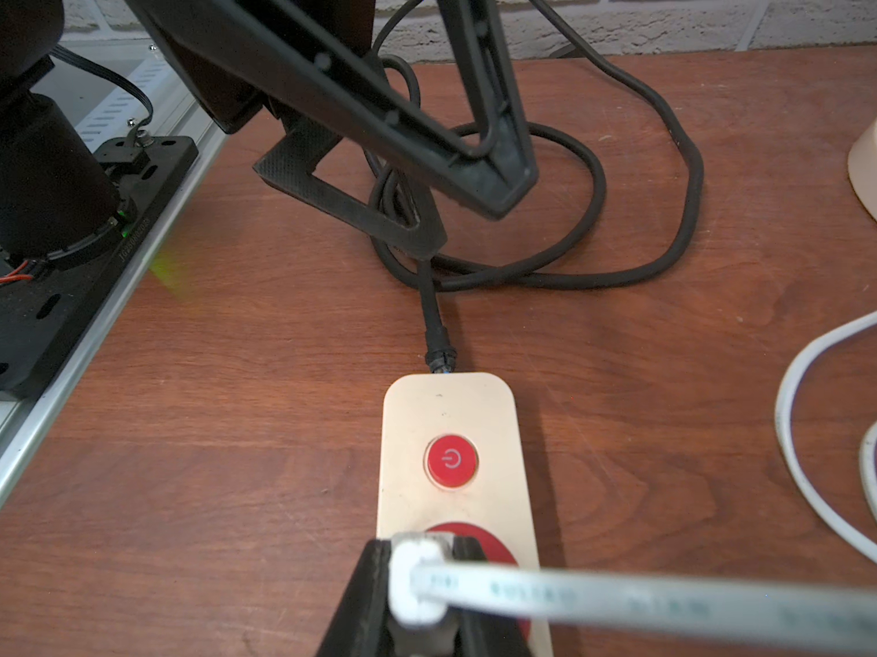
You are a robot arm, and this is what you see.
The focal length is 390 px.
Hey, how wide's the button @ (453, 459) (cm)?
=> Somewhere near 1.6 centimeters.
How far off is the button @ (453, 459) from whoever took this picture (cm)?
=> Around 12.5 centimeters.
